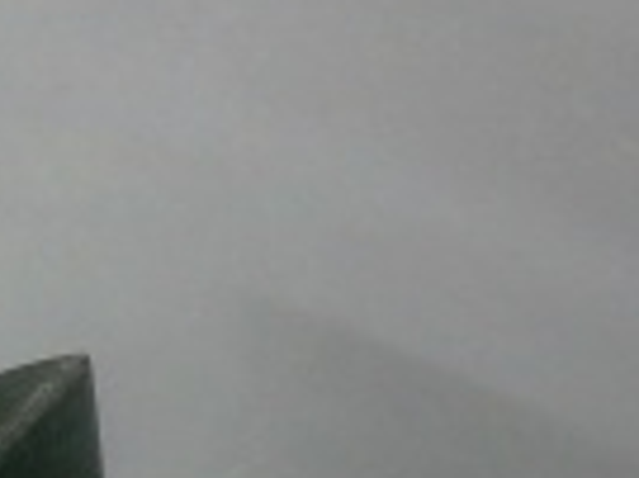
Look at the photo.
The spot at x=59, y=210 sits 14.1 cm from the camera.
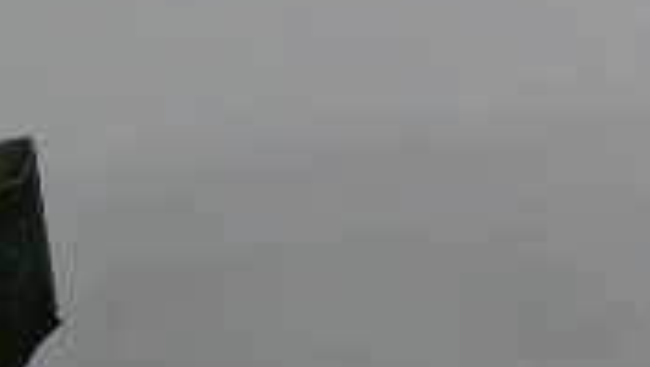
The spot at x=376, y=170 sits 18.4 cm from the camera.
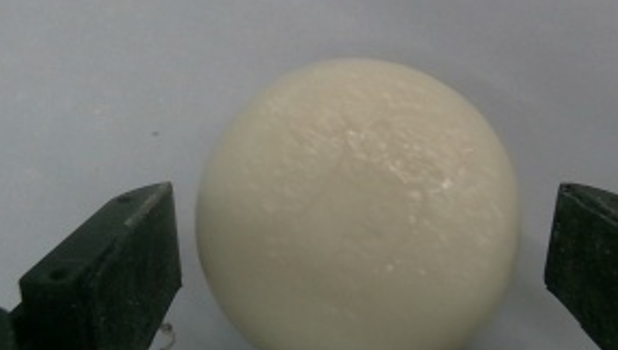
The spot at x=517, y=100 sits 11.8 cm from the camera.
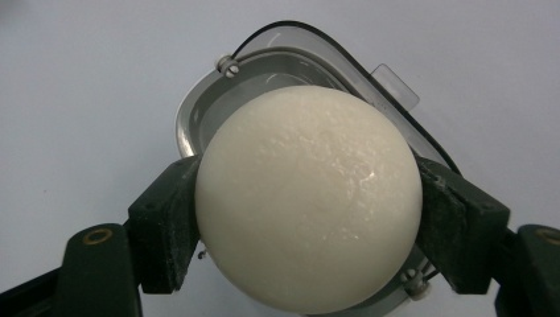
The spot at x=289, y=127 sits 7.6 cm from the camera.
